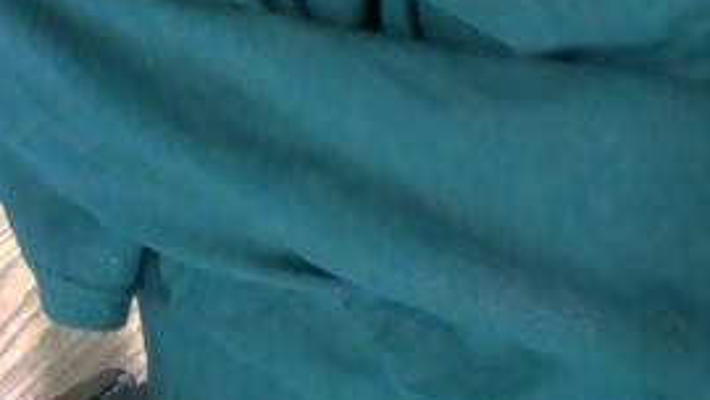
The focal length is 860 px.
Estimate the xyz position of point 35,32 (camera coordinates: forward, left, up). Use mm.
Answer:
(338, 116, 63)

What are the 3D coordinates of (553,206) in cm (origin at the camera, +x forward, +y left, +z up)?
(30.4, -7.2, -0.3)

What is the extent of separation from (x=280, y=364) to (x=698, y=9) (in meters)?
0.23

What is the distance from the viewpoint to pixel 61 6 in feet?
1.12

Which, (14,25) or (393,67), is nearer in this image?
(393,67)

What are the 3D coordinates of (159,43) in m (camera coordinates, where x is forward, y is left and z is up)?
(0.333, 0.071, 0.059)

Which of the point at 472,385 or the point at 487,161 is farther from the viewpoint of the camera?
the point at 472,385

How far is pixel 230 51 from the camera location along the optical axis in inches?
12.67

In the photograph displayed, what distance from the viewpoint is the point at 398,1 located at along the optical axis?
320 millimetres

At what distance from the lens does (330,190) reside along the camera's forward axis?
1.059 feet

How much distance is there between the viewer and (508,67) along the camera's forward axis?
0.30 meters

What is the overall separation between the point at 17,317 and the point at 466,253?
0.27 meters

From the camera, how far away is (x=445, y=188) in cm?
31.5

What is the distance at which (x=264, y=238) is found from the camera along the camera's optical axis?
1.131ft

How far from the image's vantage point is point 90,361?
454mm

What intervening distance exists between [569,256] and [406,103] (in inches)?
3.19

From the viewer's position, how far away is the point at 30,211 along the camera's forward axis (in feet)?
1.27

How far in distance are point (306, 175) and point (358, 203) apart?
22 mm

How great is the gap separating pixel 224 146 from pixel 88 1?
0.08m

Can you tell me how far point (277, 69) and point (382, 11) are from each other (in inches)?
1.81
